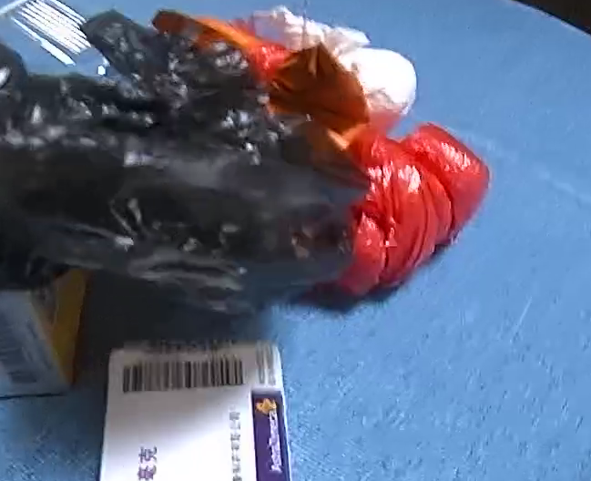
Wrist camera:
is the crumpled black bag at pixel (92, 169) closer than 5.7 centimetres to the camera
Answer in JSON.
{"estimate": false}
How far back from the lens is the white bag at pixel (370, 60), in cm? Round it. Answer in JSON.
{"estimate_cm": 19}
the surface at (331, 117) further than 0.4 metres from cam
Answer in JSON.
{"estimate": false}
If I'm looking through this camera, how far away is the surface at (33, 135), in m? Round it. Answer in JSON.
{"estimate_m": 0.10}
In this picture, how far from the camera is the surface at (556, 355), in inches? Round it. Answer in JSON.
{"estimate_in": 7}
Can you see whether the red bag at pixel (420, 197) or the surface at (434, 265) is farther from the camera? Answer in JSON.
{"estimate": "surface at (434, 265)"}
